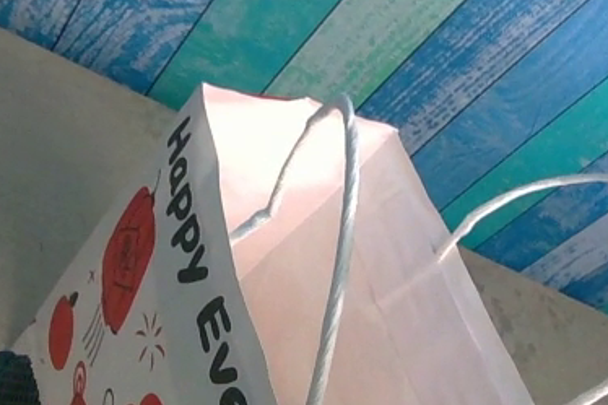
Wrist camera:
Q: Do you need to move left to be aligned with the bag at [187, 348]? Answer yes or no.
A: yes
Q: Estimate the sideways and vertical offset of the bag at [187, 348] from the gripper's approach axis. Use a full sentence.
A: Aligning the claw with the bag at [187, 348] in the gripper frame takes 4.7 cm to the left and 7.8 cm down.
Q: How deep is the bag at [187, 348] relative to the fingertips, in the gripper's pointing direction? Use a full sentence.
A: The axial distance from the jaws to the bag at [187, 348] is 8.9 cm.
